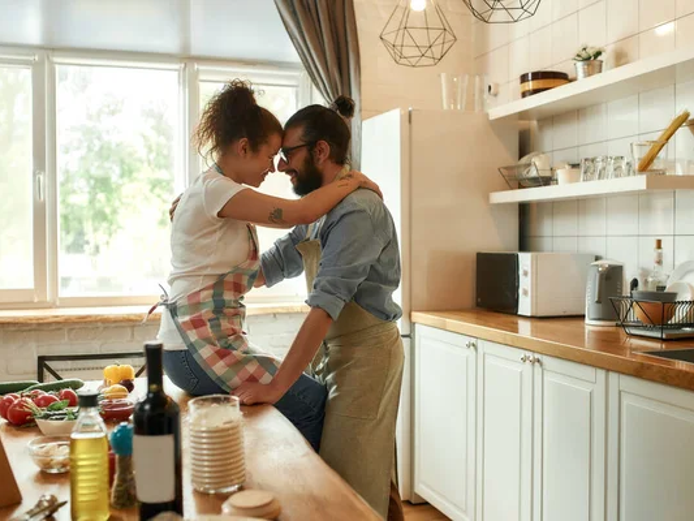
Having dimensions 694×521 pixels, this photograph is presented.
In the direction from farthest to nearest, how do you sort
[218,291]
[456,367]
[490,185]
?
1. [490,185]
2. [456,367]
3. [218,291]

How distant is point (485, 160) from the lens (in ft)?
12.0

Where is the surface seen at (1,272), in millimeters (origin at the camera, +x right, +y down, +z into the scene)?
(-1774, 64, 3864)

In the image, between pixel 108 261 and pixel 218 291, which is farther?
pixel 108 261

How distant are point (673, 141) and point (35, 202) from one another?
3.03 metres

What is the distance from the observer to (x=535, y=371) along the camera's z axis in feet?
8.43

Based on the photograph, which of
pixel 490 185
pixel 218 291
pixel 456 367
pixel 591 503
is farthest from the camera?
pixel 490 185

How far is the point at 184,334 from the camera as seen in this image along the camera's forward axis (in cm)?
181

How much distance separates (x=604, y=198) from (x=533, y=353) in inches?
39.0

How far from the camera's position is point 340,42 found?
3879mm

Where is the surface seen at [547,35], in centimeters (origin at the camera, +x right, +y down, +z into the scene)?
(96, -108, 362)

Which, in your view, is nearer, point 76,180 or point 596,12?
point 596,12

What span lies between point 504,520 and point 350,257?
1.42 metres

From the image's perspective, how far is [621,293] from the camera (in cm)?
291

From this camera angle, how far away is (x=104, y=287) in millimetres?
4007

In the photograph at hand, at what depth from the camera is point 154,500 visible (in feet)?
3.33

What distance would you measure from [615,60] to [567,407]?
1.57 meters

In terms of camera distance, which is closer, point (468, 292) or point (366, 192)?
point (366, 192)

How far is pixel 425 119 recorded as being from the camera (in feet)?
11.6

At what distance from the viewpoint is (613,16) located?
125 inches

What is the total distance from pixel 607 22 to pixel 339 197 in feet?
6.06

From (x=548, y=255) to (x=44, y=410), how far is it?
2231 millimetres

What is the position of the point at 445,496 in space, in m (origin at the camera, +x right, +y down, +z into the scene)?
(0.43, 1.03, 3.28)
